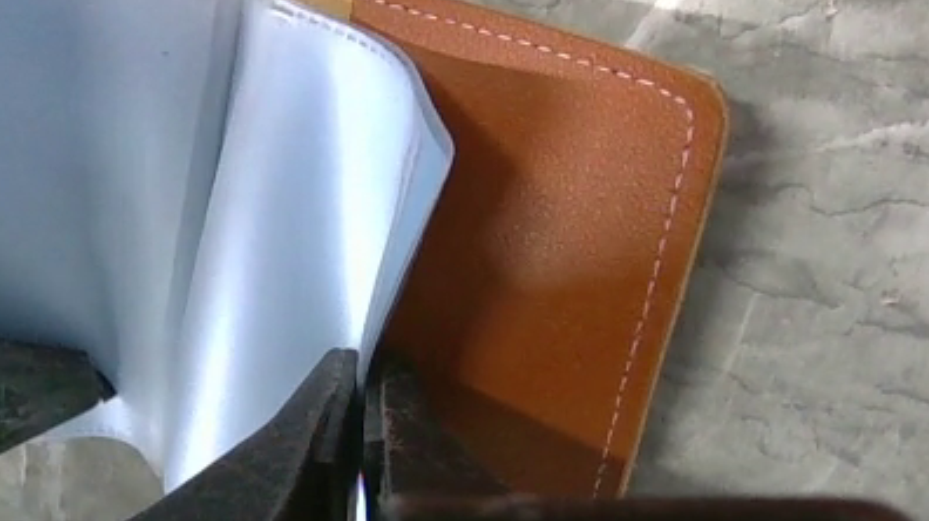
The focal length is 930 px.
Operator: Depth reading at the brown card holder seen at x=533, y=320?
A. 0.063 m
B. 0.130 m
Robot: B.
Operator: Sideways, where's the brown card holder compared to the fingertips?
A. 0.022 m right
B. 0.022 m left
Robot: A.
